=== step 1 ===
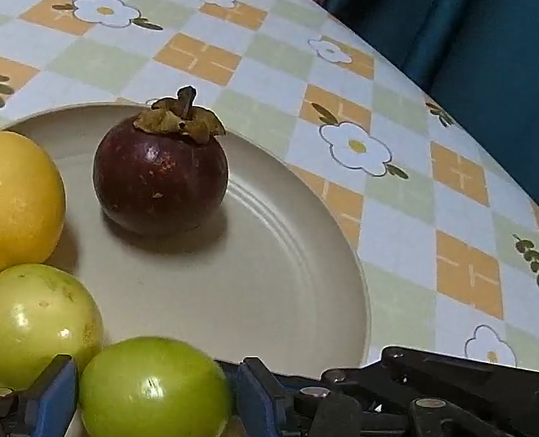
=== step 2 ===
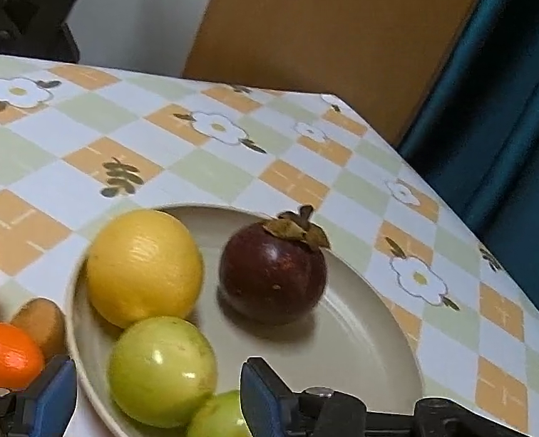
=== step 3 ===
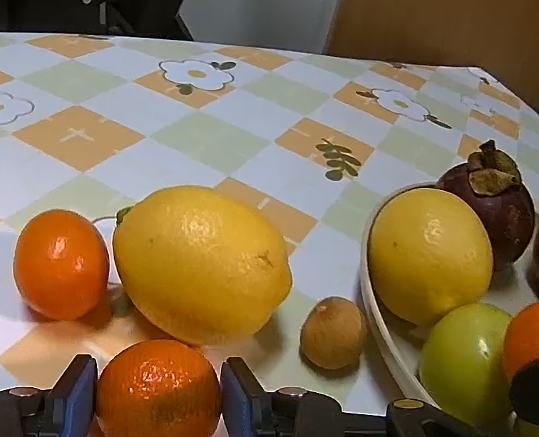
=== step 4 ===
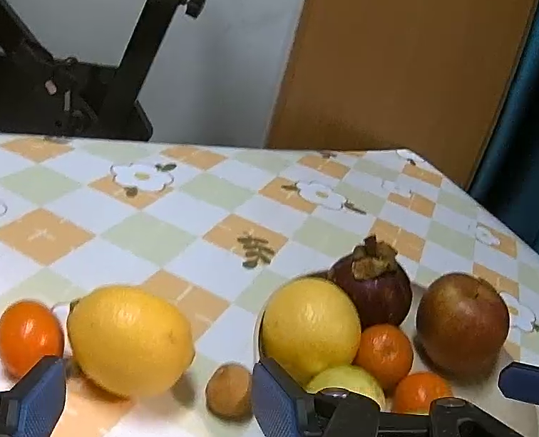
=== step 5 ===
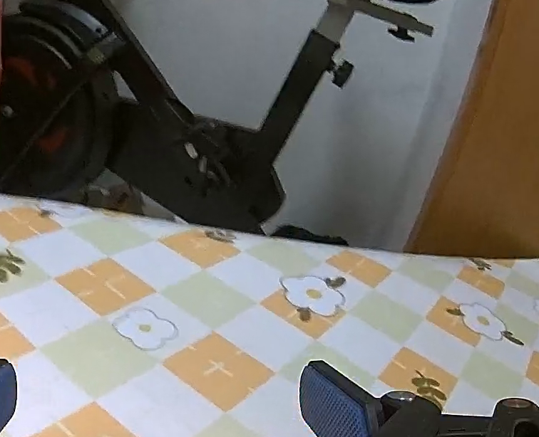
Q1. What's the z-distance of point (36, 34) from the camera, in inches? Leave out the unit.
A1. 41

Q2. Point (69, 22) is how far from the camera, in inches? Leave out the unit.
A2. 40

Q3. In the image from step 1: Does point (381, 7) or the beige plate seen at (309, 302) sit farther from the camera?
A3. point (381, 7)

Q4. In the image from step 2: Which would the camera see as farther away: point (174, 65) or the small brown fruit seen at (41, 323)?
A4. point (174, 65)

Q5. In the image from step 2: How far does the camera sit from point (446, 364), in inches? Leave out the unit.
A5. 14

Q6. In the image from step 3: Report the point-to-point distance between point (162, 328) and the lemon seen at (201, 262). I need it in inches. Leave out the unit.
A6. 1

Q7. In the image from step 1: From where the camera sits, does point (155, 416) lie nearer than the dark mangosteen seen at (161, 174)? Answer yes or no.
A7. yes

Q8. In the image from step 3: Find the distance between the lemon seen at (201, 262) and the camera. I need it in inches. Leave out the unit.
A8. 7

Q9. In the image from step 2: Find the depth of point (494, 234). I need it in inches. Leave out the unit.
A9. 24

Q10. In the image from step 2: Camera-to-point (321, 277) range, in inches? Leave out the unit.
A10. 11

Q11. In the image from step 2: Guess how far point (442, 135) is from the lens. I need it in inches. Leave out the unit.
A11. 29

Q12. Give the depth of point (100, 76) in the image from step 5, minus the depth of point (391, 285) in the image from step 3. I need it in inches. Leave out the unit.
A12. 33

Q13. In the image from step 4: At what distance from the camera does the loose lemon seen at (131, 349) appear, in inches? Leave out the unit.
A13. 9

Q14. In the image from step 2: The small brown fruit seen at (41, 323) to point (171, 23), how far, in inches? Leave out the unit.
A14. 45

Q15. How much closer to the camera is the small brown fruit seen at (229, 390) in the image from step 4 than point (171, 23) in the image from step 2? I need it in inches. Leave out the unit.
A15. 38

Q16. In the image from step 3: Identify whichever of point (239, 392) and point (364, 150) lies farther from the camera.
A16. point (364, 150)

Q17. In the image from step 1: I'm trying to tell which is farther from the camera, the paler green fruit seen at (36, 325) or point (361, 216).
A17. point (361, 216)

